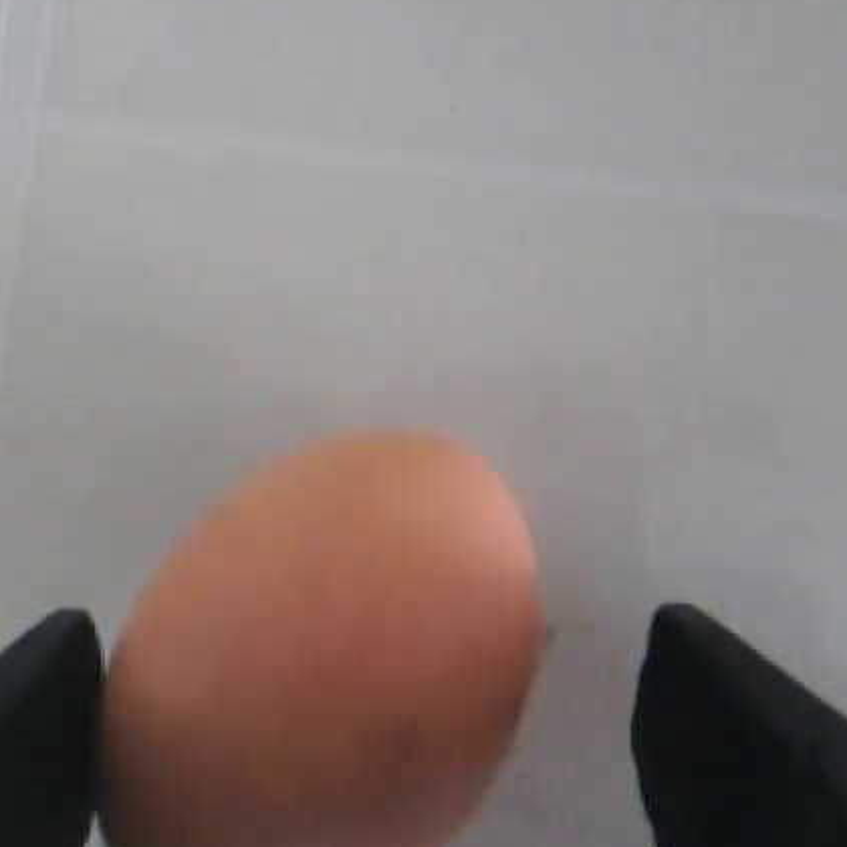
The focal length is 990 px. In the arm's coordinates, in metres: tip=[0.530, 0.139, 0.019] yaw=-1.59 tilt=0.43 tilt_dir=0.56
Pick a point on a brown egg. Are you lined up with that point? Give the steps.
Brown egg: pixel (325, 658)
Going straight down, the gripper lands at: (377, 679)
Error right in the image ≈ 0.000 m
Error up in the image ≈ 0.008 m
Image right, in the arm's axes = (cos(yaw), sin(yaw)) = (cos(-1.59), sin(-1.59)) = (-0.019, -1.000)
Image up, in the arm's axes = (-sin(yaw), cos(yaw)) = (1.000, -0.019)
Move = error right · image right + error up · image up = 0.000 · (-0.019, -1.000) + 0.008 · (1.000, -0.019) = (0.008, 0.000) m
Target = tip + move = (0.530, 0.139) + (0.008, 0.000) = (0.538, 0.139) m
Length of the move = √(0.008² + 0.000²) = 0.008 m
Lined up (within 0.02 m)? 0.008 < 0.02, so yes
